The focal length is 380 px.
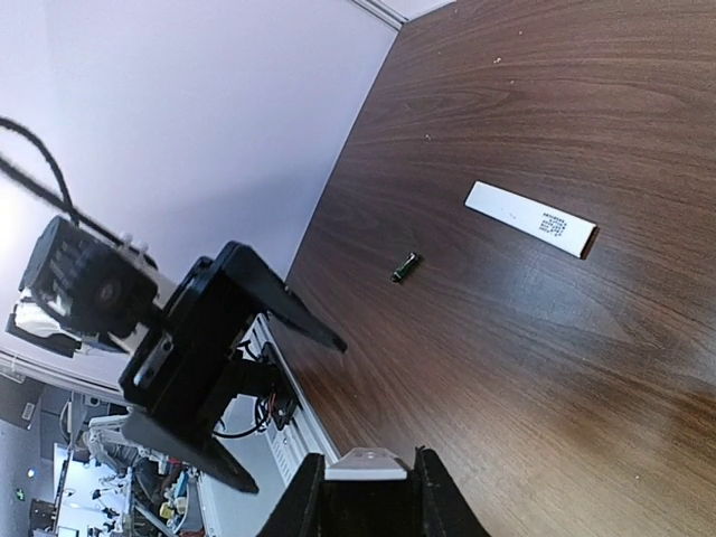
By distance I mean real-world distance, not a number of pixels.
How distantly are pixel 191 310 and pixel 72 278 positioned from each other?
0.078m

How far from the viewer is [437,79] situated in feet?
1.685

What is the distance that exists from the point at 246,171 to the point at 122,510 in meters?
4.086

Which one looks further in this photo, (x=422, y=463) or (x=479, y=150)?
(x=479, y=150)

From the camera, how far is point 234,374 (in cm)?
22.5

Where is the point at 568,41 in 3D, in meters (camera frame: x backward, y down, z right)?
(-0.315, -0.239, 0.219)

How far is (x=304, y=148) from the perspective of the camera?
742 mm

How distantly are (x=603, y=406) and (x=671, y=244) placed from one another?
119 millimetres

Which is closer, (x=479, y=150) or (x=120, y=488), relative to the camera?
(x=479, y=150)

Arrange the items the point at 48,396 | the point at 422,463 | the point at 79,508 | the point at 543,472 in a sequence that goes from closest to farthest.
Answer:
the point at 422,463, the point at 543,472, the point at 79,508, the point at 48,396

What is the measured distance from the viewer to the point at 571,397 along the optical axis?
0.230 metres

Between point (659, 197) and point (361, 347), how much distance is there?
1.188ft

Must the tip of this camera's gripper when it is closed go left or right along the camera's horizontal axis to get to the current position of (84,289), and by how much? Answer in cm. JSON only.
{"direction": "left", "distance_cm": 11.4}

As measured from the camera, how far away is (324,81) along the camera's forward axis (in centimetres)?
71.8

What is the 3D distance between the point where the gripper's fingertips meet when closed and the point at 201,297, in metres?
0.143

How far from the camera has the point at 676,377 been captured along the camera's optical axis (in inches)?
6.73

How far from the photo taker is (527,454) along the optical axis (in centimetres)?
24.0

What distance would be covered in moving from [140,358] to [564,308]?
0.951 ft

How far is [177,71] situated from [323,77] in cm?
29.7

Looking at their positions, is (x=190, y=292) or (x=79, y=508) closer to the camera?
(x=190, y=292)

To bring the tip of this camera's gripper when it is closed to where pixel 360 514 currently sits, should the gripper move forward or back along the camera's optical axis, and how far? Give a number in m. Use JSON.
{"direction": "back", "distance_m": 0.026}

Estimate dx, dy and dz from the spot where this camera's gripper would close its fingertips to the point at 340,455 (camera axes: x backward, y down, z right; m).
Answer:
(-0.333, 0.178, -0.030)

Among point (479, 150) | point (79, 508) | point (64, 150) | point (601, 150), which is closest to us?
point (601, 150)

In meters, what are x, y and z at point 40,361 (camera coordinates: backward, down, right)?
(-0.605, 0.210, -0.709)

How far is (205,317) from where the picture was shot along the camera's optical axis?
0.659 ft

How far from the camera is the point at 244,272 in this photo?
7.67 inches

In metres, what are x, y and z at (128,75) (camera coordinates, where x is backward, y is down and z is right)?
(-0.555, -0.358, -0.441)
